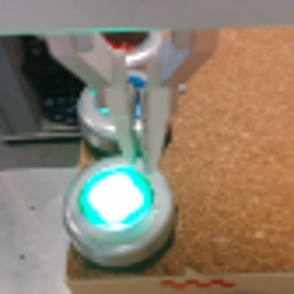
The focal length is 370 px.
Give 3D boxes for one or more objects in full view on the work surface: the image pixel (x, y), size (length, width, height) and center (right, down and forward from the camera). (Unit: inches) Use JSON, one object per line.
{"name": "round silver light", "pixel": [113, 215], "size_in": [2.6, 2.4, 1.5], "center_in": [-0.7, 1.8, 9.2]}

